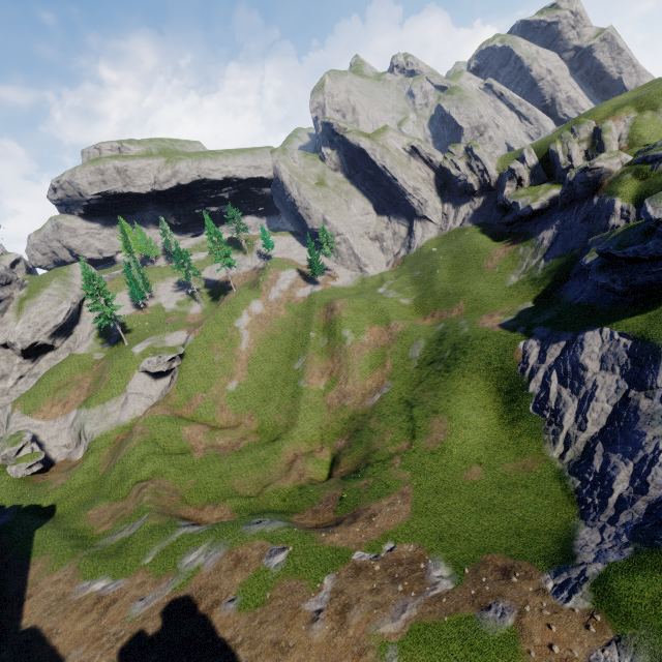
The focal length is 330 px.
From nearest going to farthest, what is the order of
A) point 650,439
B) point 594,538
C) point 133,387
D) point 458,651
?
point 458,651 → point 594,538 → point 650,439 → point 133,387

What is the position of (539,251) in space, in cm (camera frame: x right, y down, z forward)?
(3064, -1163, 4866)

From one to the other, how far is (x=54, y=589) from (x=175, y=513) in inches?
367

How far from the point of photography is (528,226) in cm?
5512

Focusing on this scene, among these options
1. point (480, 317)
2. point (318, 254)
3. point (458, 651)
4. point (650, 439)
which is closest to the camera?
point (458, 651)

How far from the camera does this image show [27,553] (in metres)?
29.5

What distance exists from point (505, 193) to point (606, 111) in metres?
20.2

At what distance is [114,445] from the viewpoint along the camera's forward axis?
46.3m

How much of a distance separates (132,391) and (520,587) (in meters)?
55.2

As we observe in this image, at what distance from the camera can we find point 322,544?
76.4 ft

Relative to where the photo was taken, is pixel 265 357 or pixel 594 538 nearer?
pixel 594 538

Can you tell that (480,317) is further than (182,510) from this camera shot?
Yes

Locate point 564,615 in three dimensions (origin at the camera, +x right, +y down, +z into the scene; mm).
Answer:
(10389, 12692, 14742)

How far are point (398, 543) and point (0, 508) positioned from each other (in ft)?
149

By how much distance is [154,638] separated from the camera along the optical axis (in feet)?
62.8

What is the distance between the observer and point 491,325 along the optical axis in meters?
40.4

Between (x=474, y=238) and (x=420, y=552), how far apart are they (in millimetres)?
54957

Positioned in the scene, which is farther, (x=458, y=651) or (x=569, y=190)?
(x=569, y=190)

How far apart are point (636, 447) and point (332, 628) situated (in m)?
21.7

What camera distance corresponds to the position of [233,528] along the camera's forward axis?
26.1 meters

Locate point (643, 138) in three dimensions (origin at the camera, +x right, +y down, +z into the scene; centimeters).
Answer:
(4419, -2725, 4675)

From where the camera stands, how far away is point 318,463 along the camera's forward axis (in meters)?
39.2

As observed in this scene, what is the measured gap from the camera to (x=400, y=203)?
246 ft
